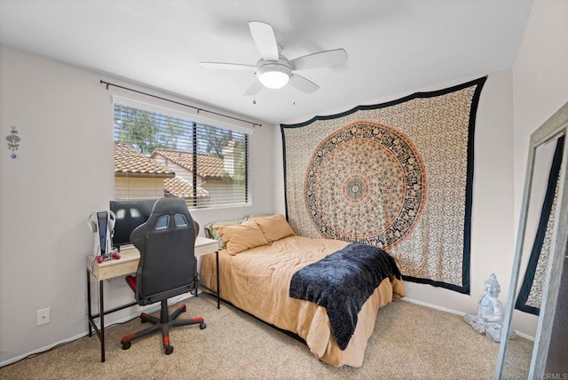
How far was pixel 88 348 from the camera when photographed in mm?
1982

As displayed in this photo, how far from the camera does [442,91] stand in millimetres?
2514

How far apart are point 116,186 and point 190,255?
1.09 metres

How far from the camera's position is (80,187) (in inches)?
85.1

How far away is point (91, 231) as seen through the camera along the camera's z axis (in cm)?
219

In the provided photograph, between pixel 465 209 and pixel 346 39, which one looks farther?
pixel 465 209

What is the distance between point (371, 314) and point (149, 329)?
1911mm

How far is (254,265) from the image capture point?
2434mm

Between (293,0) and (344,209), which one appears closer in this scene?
(293,0)

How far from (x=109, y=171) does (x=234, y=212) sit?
63.2 inches

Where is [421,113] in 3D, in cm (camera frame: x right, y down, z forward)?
(150, -84, 264)

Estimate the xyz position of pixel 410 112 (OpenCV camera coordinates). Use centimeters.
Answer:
(142, -87, 271)

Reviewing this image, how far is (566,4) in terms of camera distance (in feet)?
3.59

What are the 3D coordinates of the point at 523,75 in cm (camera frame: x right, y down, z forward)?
(183, -87, 185)

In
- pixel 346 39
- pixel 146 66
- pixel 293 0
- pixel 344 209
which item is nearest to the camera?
pixel 293 0

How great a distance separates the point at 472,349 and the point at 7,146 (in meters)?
3.96

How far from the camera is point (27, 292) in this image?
189 cm

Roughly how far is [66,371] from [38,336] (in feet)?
1.56

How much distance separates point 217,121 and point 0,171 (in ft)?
6.73

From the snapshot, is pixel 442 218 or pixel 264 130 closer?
pixel 442 218

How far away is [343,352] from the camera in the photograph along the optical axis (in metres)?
1.70

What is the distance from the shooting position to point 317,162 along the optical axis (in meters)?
3.46

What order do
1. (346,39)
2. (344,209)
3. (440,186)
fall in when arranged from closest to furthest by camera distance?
(346,39) → (440,186) → (344,209)
